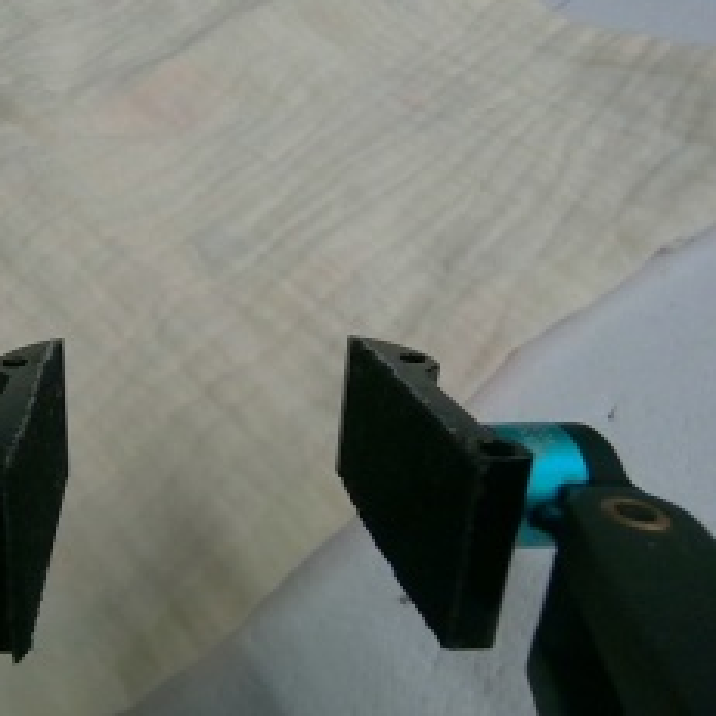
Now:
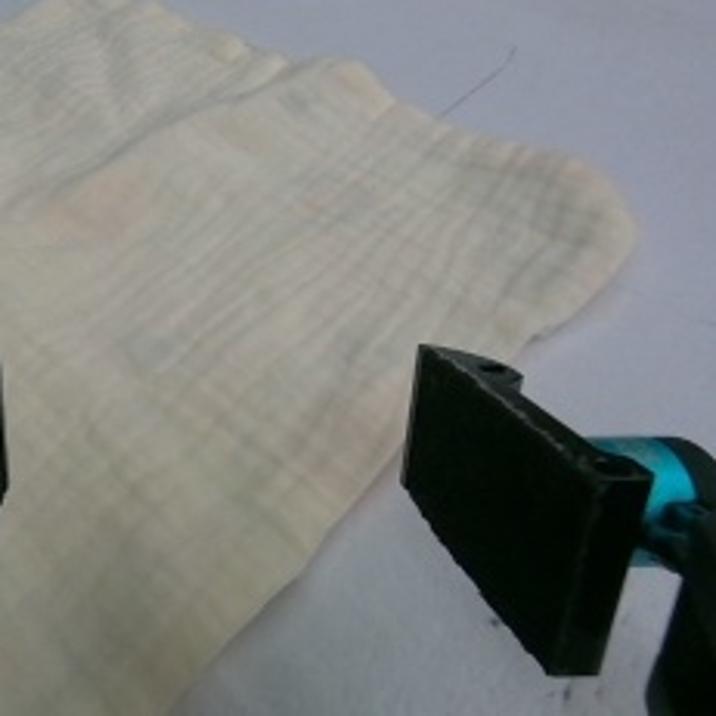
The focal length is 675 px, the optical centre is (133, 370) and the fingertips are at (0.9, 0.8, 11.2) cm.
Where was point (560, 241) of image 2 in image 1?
[699, 144]
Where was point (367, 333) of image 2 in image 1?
[468, 237]
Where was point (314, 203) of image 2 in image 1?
[409, 98]
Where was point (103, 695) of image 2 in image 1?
[172, 600]
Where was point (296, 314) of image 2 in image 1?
[388, 215]
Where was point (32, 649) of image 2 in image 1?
[96, 549]
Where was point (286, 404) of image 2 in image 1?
[376, 309]
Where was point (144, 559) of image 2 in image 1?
[219, 462]
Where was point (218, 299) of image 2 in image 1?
[301, 196]
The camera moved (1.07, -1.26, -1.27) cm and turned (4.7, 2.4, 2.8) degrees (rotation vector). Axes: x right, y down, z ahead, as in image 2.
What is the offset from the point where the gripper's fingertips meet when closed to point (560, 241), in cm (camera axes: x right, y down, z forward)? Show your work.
Same point in image 1: (699, 144)
Lens distortion: small
Corrected for the turn = (699, 144) rotated by (-4.7, -2.4, -2.8) degrees = (630, 185)
Disparity in x = 630 - 560 = 70 px
Pixels from centre = 630 - 133 = 497 px
Depth = (focal length · move right - pixels from centre · move ahead) / disparity = (675 · 1.07 - 497 · (-1.27)) / 70 = (722.25 - (-631.19)) / 70 = 1353.44 / 70 = 19.3 cm
Right of the camera = (x - centre x) · depth / focal length = (560 - 133) · 19.3 / 675 = 12.2 cm
Down from the camera = (y - centre y) · depth / focal length = (241 - 370) · 19.3 / 675 = -3.7 cm
From the fingertips = (right, down, depth) - fingertips = (12.2, -3.7, 19.3) - (0.9, 0.8, 11.2) = (11.3, -4.5, 8.1) cm
Between the fingers? no
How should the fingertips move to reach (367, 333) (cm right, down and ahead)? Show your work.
Same point in image 1: (468, 237)
Lens distortion: small
Corrected for the turn = (468, 237) rotated by (-4.7, -2.4, -2.8) degrees = (424, 281)
Disparity in x = 424 - 367 = 57 px
Pixels from centre = 424 - 133 = 291 px
Depth = (focal length · move right - pixels from centre · move ahead) / disparity = (675 · 1.07 - 291 · (-1.27)) / 57 = (722.25 - (-369.57)) / 57 = 1091.82 / 57 = 19.2 cm
Right of the camera = (x - centre x) · depth / focal length = (367 - 133) · 19.2 / 675 = 6.7 cm
Down from the camera = (y - centre y) · depth / focal length = (333 - 370) · 19.2 / 675 = -1.1 cm
From the fingertips = (right, down, depth) - fingertips = (6.7, -1.1, 19.2) - (0.9, 0.8, 11.2) = (5.8, -1.9, 8.0) cm
Between the fingers? no
